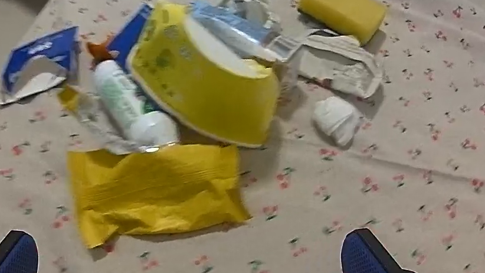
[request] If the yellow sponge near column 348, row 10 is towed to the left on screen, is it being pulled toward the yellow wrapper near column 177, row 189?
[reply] Yes
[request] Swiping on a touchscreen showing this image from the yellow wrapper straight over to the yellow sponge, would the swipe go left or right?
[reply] Right
